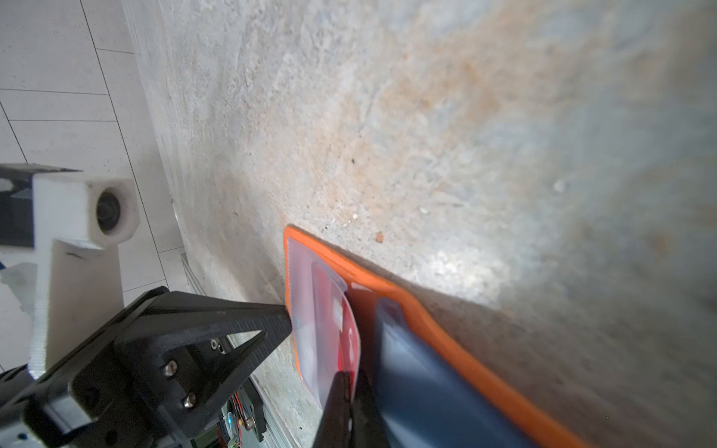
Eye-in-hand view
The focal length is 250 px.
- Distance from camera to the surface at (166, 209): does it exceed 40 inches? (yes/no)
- no
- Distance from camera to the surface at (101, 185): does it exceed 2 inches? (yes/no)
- yes
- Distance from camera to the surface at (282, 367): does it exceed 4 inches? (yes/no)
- yes
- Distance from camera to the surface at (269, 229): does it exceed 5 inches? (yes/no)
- yes
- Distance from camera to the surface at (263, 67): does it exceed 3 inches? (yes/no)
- yes
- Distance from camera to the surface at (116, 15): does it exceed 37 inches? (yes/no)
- no
